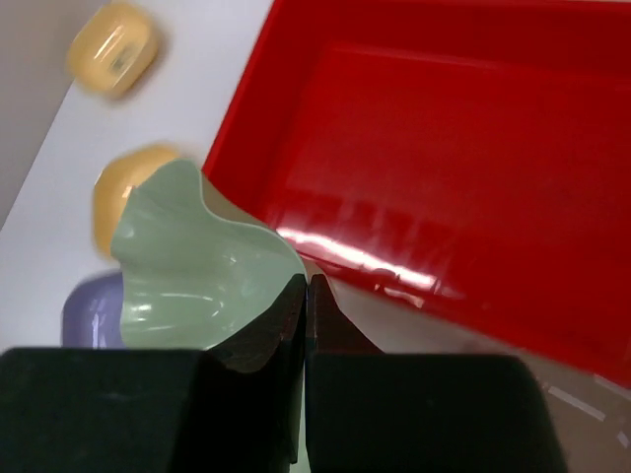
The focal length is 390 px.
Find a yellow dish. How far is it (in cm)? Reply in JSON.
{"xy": [125, 172], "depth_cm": 52.2}
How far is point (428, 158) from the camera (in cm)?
40.7
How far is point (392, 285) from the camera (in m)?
0.386
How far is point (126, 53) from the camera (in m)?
0.598
